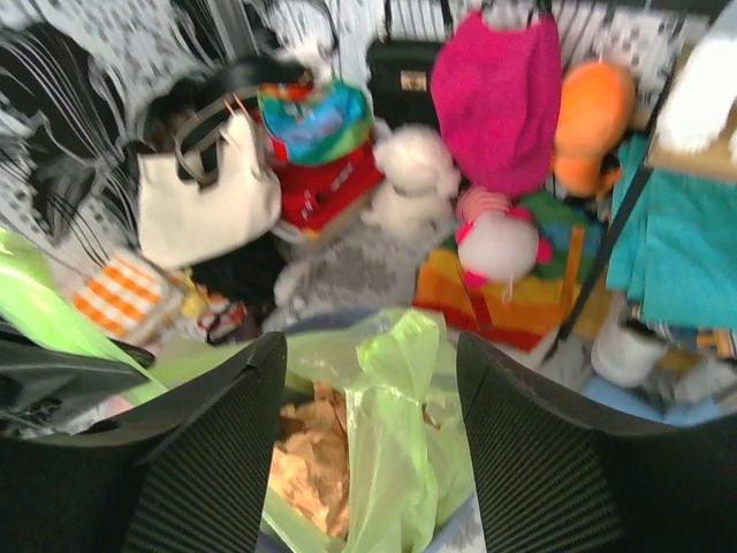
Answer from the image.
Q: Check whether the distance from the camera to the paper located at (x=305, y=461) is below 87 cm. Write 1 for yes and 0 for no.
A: 1
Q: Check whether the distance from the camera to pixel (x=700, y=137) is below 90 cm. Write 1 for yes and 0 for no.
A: 1
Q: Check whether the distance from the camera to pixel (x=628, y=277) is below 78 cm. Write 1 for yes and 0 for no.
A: 1
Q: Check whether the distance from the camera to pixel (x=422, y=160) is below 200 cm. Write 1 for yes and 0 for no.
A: 1
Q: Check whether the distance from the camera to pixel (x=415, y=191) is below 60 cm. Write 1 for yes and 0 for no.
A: 0
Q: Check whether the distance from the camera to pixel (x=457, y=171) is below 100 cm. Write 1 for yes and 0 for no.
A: 1
